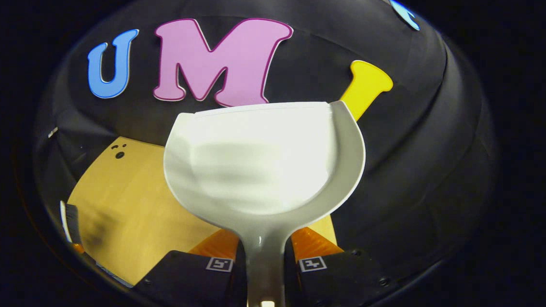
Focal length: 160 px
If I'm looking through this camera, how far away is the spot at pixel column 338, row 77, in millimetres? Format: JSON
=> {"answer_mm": 310}
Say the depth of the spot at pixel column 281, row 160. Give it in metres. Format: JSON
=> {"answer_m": 0.174}
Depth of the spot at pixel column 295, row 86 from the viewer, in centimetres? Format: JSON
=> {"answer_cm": 33.6}
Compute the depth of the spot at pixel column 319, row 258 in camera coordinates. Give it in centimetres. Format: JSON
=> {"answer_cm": 6.9}
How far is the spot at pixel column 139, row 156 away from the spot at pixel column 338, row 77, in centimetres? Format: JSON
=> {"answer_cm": 83.2}
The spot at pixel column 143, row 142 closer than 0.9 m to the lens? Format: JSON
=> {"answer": true}
